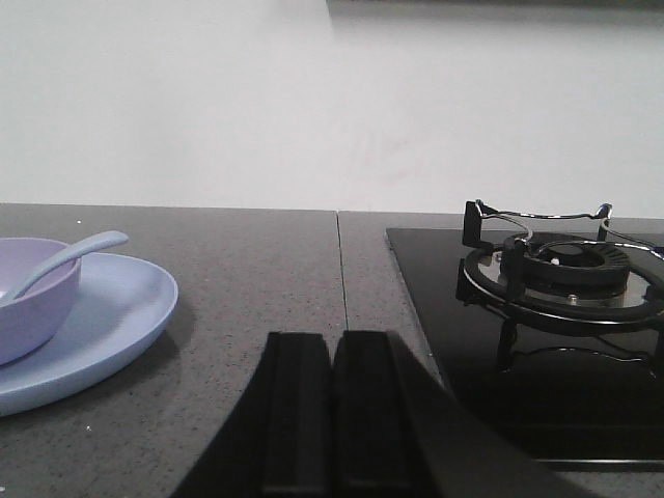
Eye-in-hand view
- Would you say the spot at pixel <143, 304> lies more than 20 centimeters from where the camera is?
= Yep.
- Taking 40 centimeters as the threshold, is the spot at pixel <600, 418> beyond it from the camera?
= Nope.
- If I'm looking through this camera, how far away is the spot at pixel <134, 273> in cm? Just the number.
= 44.2
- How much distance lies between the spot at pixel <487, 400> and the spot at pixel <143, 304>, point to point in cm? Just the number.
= 26.1
